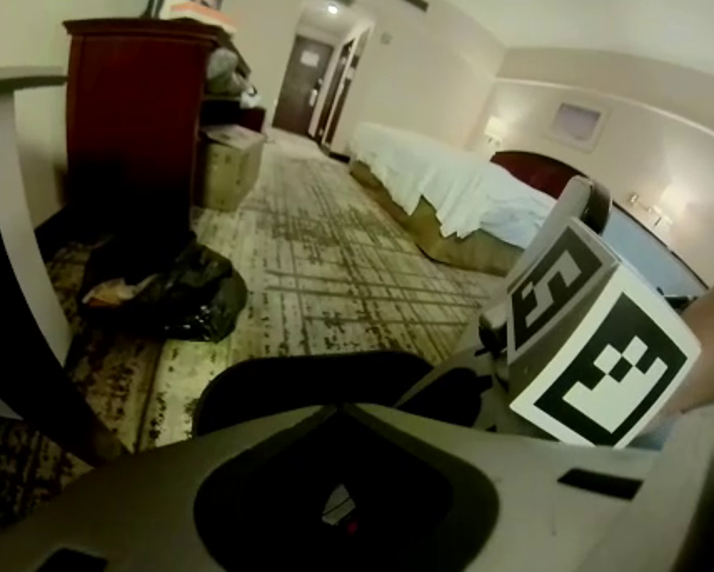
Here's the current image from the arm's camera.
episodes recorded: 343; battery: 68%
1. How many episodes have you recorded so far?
I have recorded 343 episodes so far.
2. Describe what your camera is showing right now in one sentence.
A hotel-style room with a patterned carpet, an unmade bed on the right, a reddish wooden dresser and a black plastic bag on the left, and a gripper with black-and-white square markers in the foreground.
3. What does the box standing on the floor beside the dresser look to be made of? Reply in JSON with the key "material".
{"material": "cardboard"}
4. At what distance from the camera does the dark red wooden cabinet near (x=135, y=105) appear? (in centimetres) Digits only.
42.3
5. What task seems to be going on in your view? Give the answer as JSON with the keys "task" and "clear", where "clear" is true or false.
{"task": "no definite task visible; the gripper is empty and facing across a hotel-style room", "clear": false}
